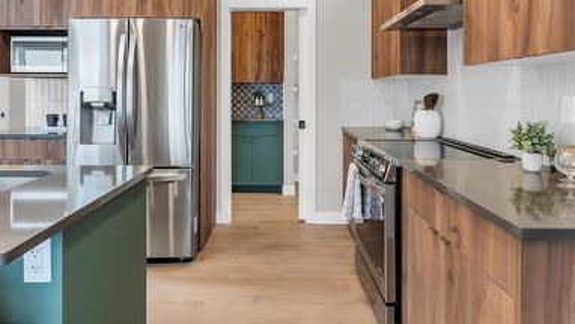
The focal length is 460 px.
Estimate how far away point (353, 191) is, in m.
2.910
